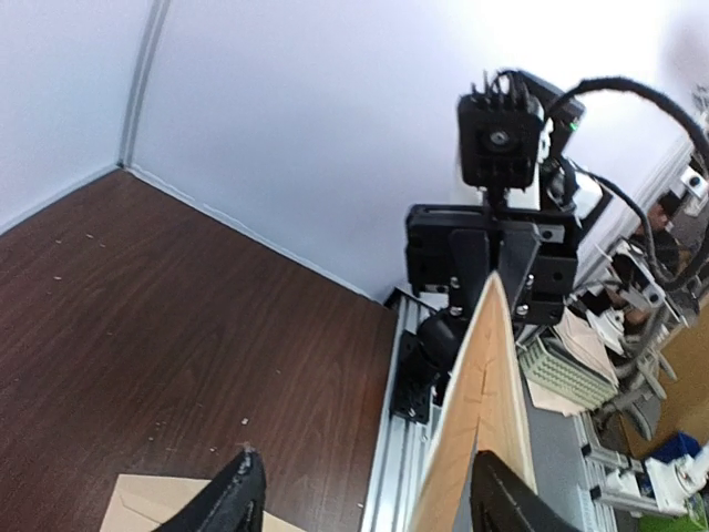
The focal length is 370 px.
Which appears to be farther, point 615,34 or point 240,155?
point 240,155

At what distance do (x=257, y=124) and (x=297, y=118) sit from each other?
0.08 metres

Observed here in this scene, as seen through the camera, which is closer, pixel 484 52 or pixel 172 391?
pixel 172 391

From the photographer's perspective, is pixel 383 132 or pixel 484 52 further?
pixel 383 132

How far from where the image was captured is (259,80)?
2.014 feet

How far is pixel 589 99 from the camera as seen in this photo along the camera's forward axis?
1.717ft

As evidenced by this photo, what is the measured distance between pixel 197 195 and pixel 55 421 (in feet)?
1.86

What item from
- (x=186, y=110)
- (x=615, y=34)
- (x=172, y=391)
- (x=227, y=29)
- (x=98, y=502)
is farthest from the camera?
(x=186, y=110)

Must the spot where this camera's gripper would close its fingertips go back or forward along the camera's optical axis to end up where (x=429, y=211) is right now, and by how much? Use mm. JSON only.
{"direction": "forward", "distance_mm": 119}

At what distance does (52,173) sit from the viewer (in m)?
0.52

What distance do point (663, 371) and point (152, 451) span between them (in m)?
2.76

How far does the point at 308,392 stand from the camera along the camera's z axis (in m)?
0.52

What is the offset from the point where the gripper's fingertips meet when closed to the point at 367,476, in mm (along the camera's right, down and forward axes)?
(3, 215, 362)

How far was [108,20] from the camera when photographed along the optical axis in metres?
0.45

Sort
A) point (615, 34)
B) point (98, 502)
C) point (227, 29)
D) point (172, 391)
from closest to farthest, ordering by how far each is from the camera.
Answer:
point (98, 502) → point (172, 391) → point (615, 34) → point (227, 29)

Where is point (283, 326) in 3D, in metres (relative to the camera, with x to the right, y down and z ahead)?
(-0.132, 0.080, 0.593)

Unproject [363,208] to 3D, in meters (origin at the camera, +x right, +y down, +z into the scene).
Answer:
(-0.001, -0.132, 0.716)

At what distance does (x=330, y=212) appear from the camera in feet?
2.40

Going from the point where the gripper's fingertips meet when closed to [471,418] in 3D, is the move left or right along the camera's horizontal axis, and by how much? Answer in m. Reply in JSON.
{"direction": "right", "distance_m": 0.031}

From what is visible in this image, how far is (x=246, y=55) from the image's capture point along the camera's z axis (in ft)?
1.94

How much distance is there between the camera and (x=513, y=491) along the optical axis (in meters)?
0.07

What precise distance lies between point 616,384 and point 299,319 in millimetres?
751

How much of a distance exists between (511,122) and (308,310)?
55.3cm

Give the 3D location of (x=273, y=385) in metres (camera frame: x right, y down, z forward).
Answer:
(-0.129, 0.152, 0.501)

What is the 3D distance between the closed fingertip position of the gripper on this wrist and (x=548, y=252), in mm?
162

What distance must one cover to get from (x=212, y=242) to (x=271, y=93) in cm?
30.1

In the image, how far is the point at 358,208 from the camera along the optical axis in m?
0.72
